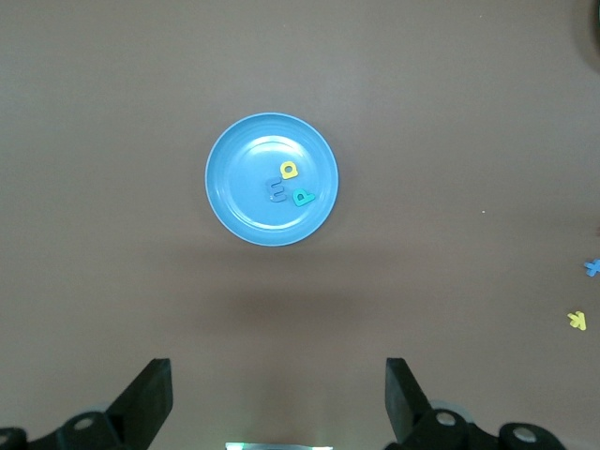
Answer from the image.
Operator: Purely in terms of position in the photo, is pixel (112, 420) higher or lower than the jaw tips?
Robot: lower
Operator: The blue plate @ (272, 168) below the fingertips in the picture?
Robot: no
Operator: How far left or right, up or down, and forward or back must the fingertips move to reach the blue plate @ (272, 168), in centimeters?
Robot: 3.7 to the left, 12.0 up, 40.4 forward
